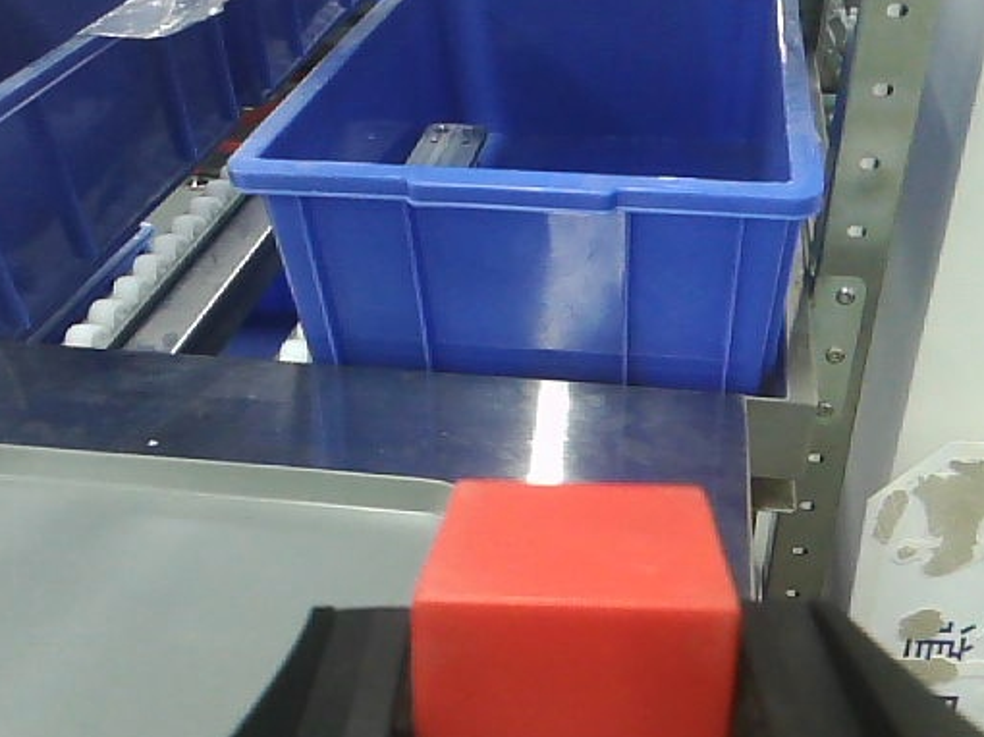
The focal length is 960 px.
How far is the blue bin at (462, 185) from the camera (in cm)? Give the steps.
Real size: about 33.2 cm
Edge pixels: (238, 185), (820, 185)
Size in the image = 820 - 238 = 582 px
Depth = focal length * real size / size in the image = 960 * 33.2 / 582 = 54.8 cm
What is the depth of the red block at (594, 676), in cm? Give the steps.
Real size: about 3.3 cm
Edge pixels: (413, 670), (731, 681)
Size in the image = sqrt((731 - 413)^2 + (681 - 670)^2) = 318 px
Depth = focal length * real size / size in the image = 960 * 3.3 / 318 = 10.0 cm
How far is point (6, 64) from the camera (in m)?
1.00
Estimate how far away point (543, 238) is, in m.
0.56
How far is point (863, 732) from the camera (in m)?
0.09
